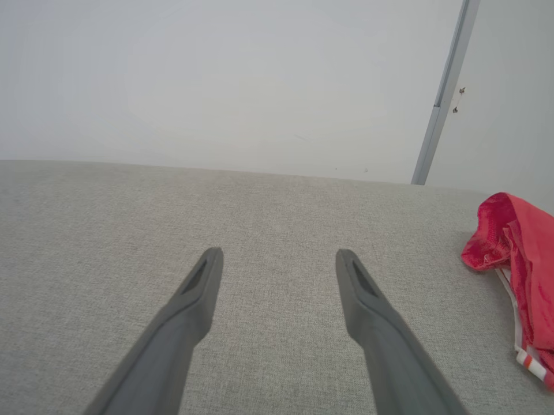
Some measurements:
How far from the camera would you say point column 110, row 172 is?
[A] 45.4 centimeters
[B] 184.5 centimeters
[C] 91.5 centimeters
A

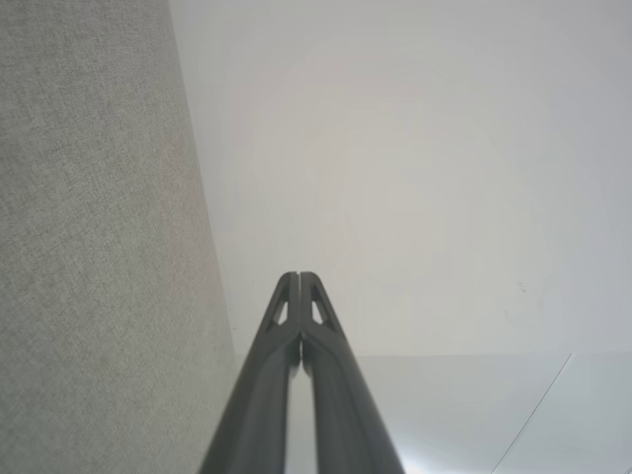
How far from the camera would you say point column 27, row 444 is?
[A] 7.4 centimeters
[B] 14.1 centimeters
B

